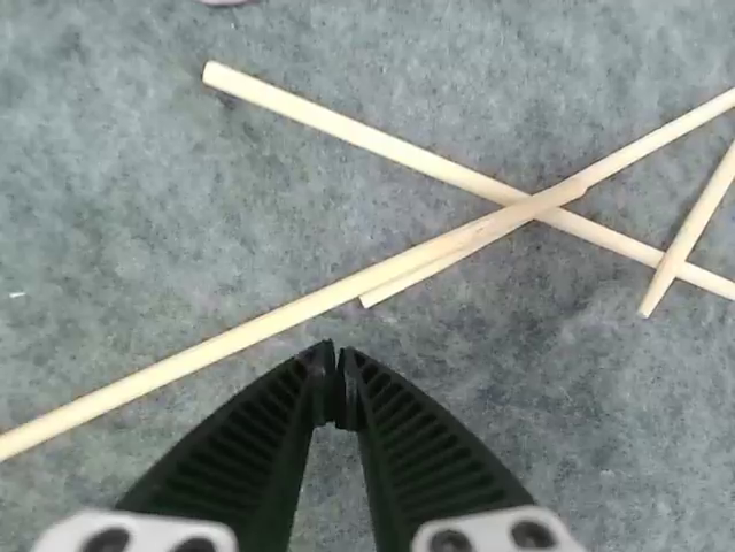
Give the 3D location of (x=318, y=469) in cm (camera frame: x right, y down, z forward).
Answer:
(-1.7, 5.4, 14.5)

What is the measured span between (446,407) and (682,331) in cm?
8.7

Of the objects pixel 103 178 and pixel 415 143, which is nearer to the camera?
pixel 103 178

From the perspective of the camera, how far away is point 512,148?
0.518 feet

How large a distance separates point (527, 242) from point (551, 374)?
4.2 centimetres

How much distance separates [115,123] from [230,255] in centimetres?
4.2

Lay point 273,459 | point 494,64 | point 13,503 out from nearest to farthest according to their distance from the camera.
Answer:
point 273,459 < point 13,503 < point 494,64

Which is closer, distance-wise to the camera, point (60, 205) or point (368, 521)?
point (60, 205)

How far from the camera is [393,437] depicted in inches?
3.86

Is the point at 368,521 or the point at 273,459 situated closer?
the point at 273,459

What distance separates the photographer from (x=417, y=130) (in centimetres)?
15.0

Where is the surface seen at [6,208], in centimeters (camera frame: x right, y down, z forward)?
(-8.9, -1.6, 12.4)

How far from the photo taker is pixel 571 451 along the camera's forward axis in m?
0.17

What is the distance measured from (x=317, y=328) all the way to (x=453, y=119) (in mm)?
73

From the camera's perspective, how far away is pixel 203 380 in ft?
0.45

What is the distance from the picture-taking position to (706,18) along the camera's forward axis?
17.1 cm

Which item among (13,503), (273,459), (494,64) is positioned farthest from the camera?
(494,64)

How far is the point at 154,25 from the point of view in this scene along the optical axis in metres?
0.13

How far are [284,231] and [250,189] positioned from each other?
0.046ft

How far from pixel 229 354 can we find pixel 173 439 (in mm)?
26

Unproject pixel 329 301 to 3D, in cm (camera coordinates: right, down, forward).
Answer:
(-1.4, 0.7, 14.3)

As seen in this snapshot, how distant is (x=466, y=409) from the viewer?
15.6 centimetres

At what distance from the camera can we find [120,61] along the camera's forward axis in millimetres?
128
